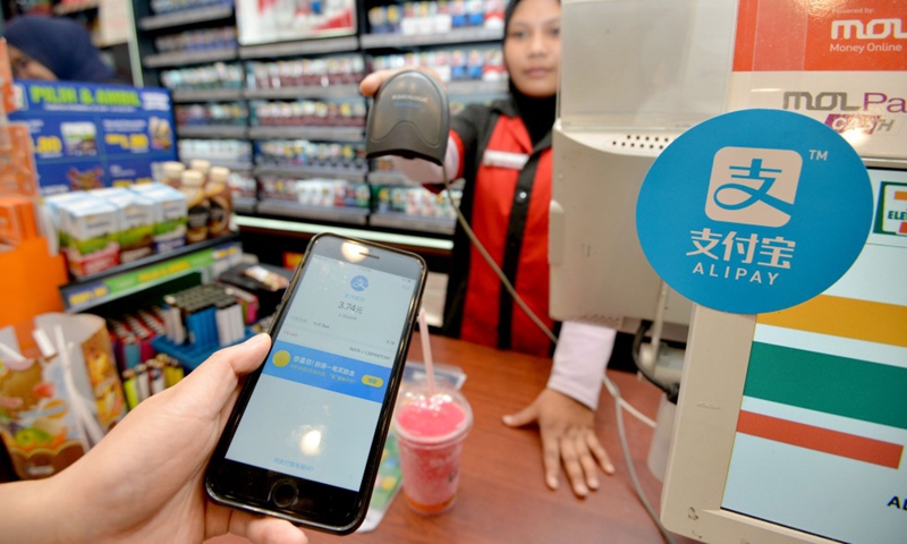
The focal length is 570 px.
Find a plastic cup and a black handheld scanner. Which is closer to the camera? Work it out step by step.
Plastic cup: at (431, 445), depth ~ 54.9 cm
Black handheld scanner: at (408, 118), depth ~ 67.0 cm
Compare the depths: 54.9 < 67.0
Closer: plastic cup
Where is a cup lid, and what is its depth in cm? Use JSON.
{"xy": [431, 415], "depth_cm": 59.2}
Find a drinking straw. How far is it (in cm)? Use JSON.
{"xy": [426, 350], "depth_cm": 56.0}
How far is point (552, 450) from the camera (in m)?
0.656
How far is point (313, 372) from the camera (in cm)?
51.8
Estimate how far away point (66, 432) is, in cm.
63.9
